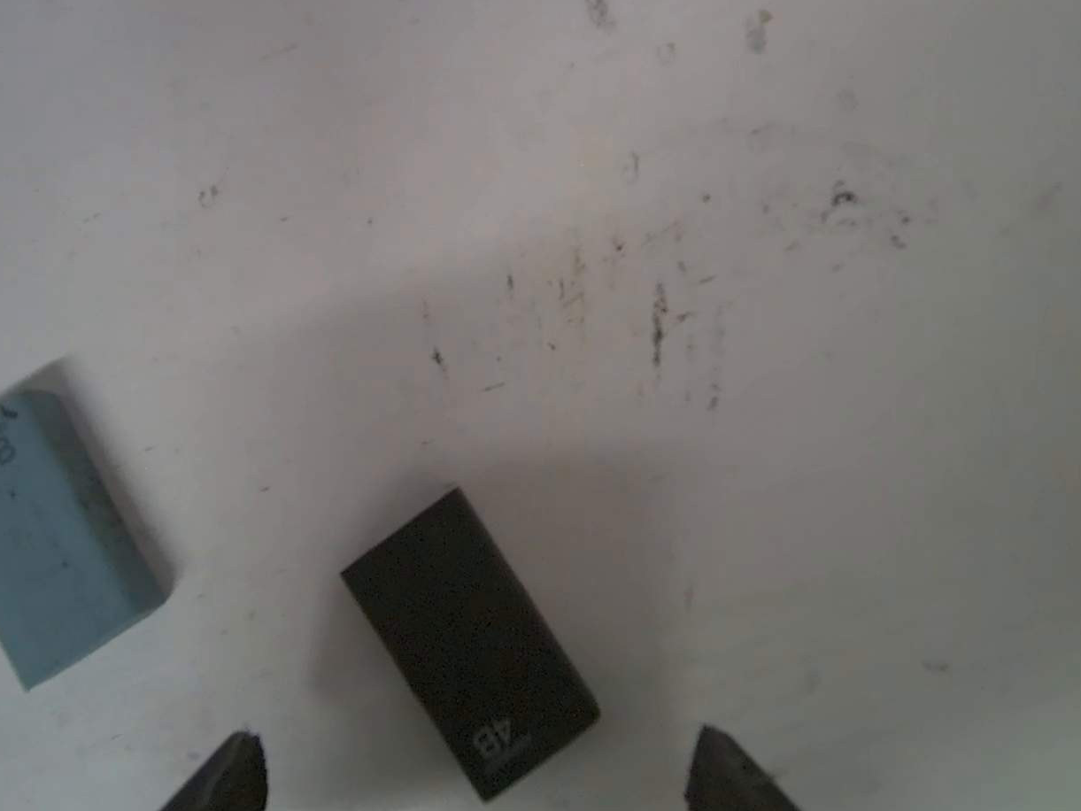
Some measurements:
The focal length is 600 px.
Which way, right or left in the camera's view, would the blue eraser seen at 42,545 move if kicked on the side turned away from the black eraser seen at 498,685?
right
With y growing downward, would a filter keeping objects whose y is greater than the y of the blue eraser seen at 42,545 keep the black eraser seen at 498,685?
yes
If the black eraser seen at 498,685 were knocked directly away from the blue eraser seen at 42,545, would it slide toward the right or left edge of the picture?
right
